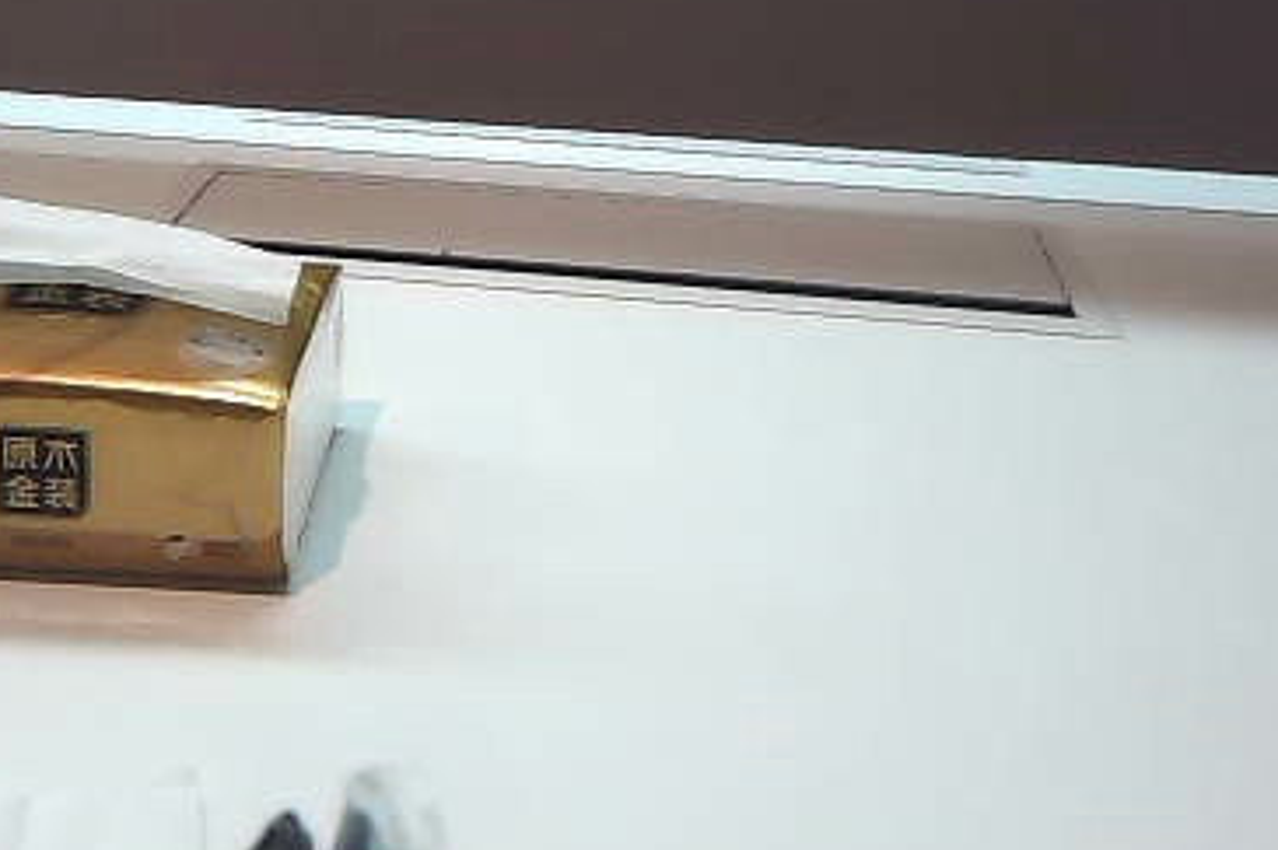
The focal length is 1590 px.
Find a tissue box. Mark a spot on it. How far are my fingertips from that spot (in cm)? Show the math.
Where the fingertips would meet: pixel (329, 841), depth ≈ 9.6 cm
Tissue box: pixel (103, 435), depth ≈ 42.2 cm
Forward = object depth − fingertip depth = 42.2 − 9.6 = 32.6 cm
Right of the fingertips ≈ -9.1 cm
Down from the fingertips ≈ 1.9 cm
Distance = √(forward² + right² + down²) = √(32.6² + (-9.1)² + 1.9²) = 33.9 cm
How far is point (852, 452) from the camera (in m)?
0.525
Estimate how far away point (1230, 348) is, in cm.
61.0
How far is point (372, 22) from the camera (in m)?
0.743
